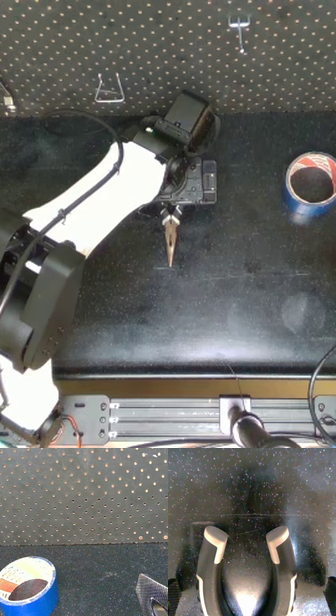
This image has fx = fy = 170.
**Question:** What translation, sideways and vertical only, points the jaws at the tape at pixel (26, 585)?
**Answer:** Approximately 6.2 cm left and 15.3 cm down.

**Question:** Measured only along the gripper's pointing direction, how far away from the fingertips is the tape at pixel (26, 585)?
**Answer:** The tape at pixel (26, 585): 13.0 cm.

